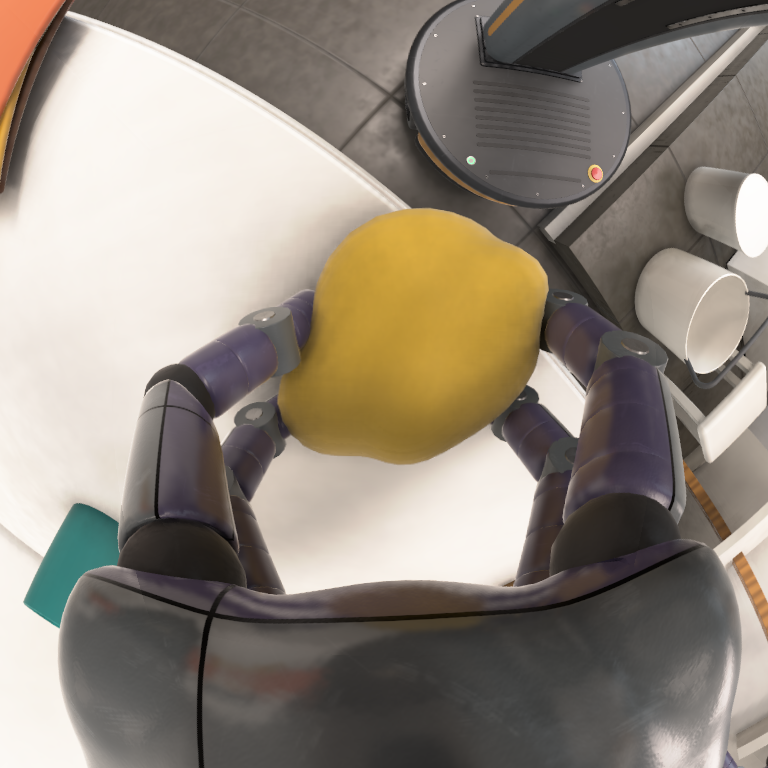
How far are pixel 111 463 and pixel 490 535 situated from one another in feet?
1.026

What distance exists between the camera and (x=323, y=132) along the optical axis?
805 mm

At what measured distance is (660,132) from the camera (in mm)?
672

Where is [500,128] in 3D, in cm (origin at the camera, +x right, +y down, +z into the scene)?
(26.1, -57.2, 59.8)

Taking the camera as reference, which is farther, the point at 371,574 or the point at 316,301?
the point at 371,574

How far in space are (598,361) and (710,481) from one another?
6.889 ft

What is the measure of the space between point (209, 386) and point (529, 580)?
10.2 cm

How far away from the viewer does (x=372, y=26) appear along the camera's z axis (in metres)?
0.610

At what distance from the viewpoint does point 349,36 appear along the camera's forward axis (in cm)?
62.8

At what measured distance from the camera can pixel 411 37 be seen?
2.076 ft

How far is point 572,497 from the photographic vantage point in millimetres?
52

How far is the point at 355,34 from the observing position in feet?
2.051

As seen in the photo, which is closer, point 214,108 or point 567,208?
point 214,108

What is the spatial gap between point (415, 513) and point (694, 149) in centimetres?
135.6

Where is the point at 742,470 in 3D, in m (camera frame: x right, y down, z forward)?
(1.869, 0.451, 1.068)

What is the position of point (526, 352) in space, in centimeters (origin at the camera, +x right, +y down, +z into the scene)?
(4.8, -1.1, 11.0)

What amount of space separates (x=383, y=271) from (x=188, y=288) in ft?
0.322

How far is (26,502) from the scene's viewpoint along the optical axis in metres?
0.272

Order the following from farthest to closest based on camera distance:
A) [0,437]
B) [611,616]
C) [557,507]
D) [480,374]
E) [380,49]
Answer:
[380,49], [0,437], [480,374], [557,507], [611,616]

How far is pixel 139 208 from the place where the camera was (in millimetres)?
117

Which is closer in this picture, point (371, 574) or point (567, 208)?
point (371, 574)

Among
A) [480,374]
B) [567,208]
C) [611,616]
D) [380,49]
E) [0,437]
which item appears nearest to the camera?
[611,616]

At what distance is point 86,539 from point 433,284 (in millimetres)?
373
